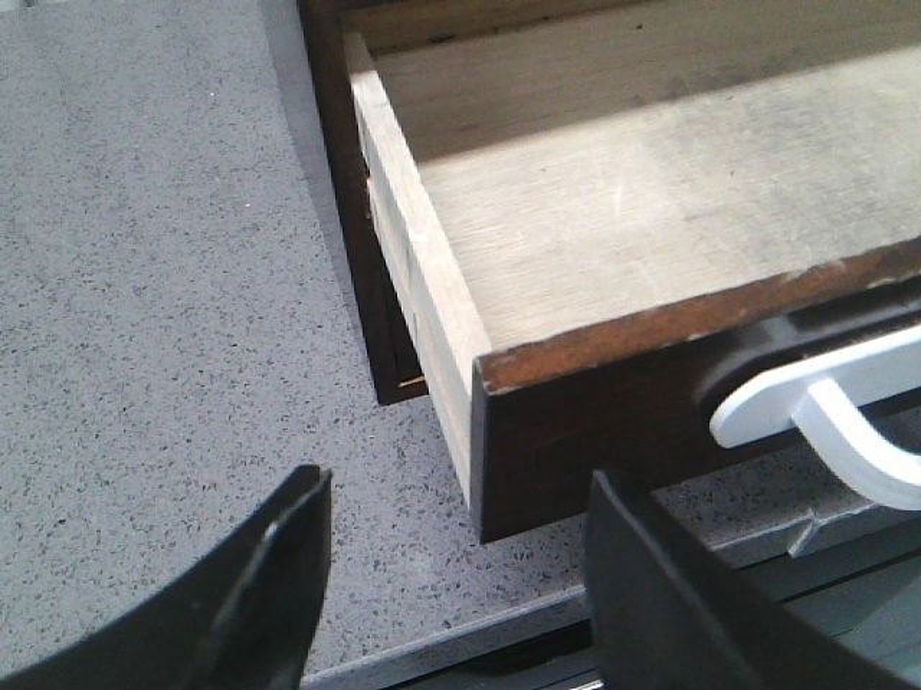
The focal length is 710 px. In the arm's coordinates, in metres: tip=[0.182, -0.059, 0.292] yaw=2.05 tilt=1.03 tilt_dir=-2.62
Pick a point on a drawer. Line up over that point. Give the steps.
Drawer: at (603, 417)
Where the gripper would land: below the image
Gap right in the image: about 0.030 m
Gap up in the image: about 0.033 m
Image right, in the arm's axes = (cos(yaw), sin(yaw)) = (cos(2.05), sin(2.05)) = (-0.461, 0.887)
Image up, in the arm's axes = (-sin(yaw), cos(yaw)) = (-0.887, -0.461)
Move = gap right * image right + gap up * image up = 0.030 * (-0.461, 0.887) + 0.033 * (-0.887, -0.461) = (-0.043, 0.011) m
Goal = tip + move = (0.182, -0.059) + (-0.043, 0.011) = (0.139, -0.048) m
Length of the move = sqrt((-0.043)^2 + 0.011^2) = 0.044 m
Already lined up (within 0.02 m)? 0.044 >= 0.02, so no
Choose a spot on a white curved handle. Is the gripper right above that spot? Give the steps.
White curved handle: at (819, 410)
Where the gripper would land: below the image
Gap right in the image: about 0.079 m
Gap up in the image: about 0.038 m
Image right, in the arm's axes = (cos(yaw), sin(yaw)) = (cos(2.05), sin(2.05)) = (-0.461, 0.887)
Image up, in the arm's axes = (-sin(yaw), cos(yaw)) = (-0.887, -0.461)
Move = gap right * image right + gap up * image up = 0.079 * (-0.461, 0.887) + 0.038 * (-0.887, -0.461) = (-0.070, 0.053) m
Goal = tip + move = (0.182, -0.059) + (-0.070, 0.053) = (0.112, -0.006) m
Length of the move = sqrt((-0.070)^2 + 0.053^2) = 0.088 m
Lined up (within 0.02 m)? 0.088 >= 0.02, so no
